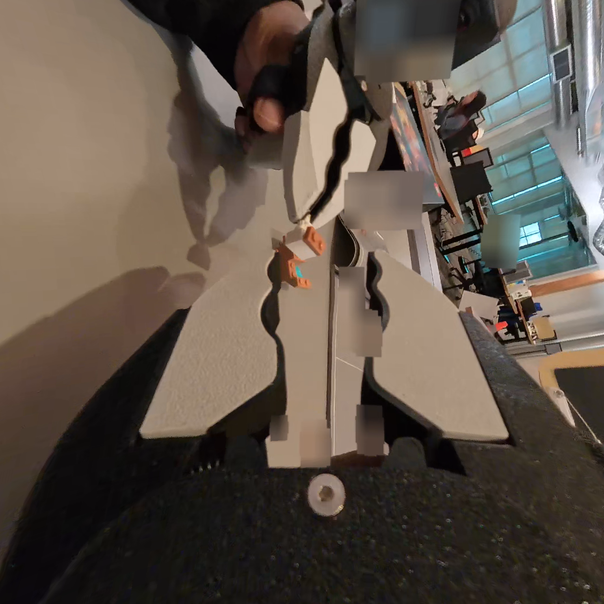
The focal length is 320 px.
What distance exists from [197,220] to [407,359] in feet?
0.61

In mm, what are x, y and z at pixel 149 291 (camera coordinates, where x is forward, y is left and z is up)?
(184, 84, 8)

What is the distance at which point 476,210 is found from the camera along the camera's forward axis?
14.184 feet

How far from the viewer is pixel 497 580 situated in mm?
43

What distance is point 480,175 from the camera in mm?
2972

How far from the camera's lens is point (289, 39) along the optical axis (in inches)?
7.47

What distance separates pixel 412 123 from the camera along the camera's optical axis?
589 millimetres

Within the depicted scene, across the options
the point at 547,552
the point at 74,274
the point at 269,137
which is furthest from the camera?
the point at 269,137

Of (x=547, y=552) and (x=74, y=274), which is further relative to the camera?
(x=74, y=274)

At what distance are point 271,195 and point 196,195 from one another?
0.09m

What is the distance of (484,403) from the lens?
0.07 m

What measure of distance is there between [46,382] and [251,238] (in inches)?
6.25

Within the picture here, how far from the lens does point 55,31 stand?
175 mm

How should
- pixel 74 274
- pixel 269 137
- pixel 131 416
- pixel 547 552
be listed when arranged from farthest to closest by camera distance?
pixel 269 137 > pixel 74 274 > pixel 131 416 > pixel 547 552

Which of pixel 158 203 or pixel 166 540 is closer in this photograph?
pixel 166 540

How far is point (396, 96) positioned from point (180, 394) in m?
0.62

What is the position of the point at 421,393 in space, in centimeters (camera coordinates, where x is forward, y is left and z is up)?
(7.0, -2.7, -2.0)

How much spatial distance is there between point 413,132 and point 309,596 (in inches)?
26.77

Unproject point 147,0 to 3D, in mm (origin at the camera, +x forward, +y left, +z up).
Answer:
(214, 107, 214)

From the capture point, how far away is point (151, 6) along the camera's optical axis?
0.712ft

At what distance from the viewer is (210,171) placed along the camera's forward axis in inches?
9.51

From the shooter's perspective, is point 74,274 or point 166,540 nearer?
point 166,540

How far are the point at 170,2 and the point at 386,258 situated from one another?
0.25 metres
